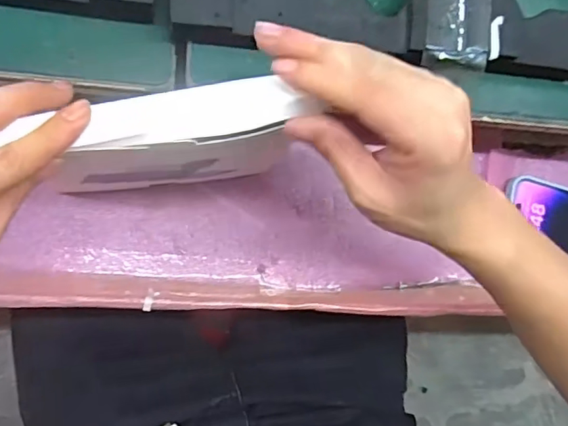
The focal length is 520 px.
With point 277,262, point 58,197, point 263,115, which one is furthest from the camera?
point 277,262

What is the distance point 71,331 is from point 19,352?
67mm

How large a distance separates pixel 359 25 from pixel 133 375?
0.353m

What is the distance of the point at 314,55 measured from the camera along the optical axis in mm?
263

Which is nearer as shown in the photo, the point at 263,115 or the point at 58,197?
the point at 263,115

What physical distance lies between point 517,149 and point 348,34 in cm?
25.0

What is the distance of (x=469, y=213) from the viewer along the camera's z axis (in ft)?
1.015

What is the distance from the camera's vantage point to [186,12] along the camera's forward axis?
1.040 feet

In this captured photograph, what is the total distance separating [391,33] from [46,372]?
41.1cm

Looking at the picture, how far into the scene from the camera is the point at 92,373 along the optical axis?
18.09 inches

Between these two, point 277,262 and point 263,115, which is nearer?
point 263,115

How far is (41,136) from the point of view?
234 mm

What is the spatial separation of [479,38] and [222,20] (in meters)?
0.174

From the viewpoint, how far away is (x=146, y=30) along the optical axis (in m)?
0.341

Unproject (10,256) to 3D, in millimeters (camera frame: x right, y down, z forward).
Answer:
(-215, 34, 381)

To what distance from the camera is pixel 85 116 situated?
0.248 meters

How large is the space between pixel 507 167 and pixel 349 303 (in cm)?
21.5

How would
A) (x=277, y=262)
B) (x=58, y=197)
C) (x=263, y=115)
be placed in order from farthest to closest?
(x=277, y=262)
(x=58, y=197)
(x=263, y=115)

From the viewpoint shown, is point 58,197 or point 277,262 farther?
point 277,262

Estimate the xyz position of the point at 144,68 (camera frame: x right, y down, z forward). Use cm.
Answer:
(-9.6, -9.6, 34.2)

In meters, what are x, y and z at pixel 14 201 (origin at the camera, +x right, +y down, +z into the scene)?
(-0.136, -0.005, 0.246)

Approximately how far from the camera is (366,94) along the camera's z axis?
0.258 metres

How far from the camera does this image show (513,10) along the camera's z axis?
37.2 centimetres
